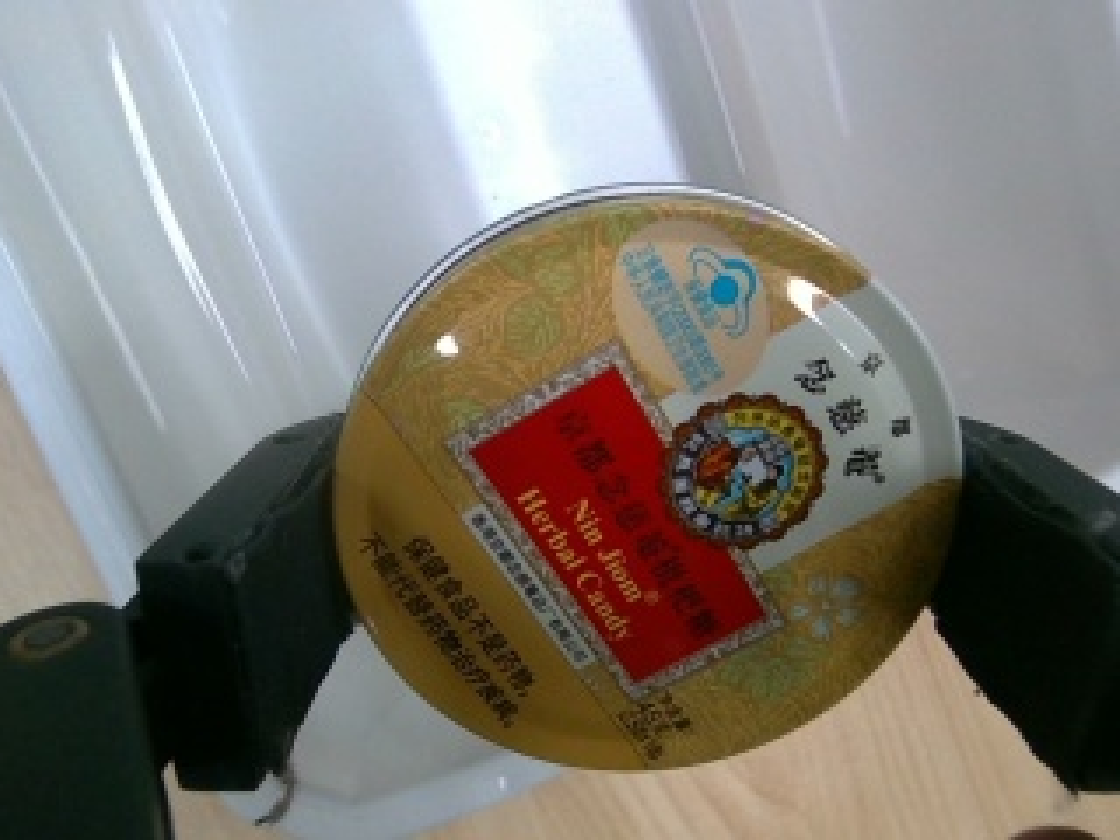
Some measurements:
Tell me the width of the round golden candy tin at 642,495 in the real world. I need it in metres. It measures about 0.067 metres.
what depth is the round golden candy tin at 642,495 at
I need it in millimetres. That's 81 millimetres.
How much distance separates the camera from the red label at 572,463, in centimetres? It's roughly 7.9 centimetres from the lens.
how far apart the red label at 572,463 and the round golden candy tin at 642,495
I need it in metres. They're about 0.008 metres apart.
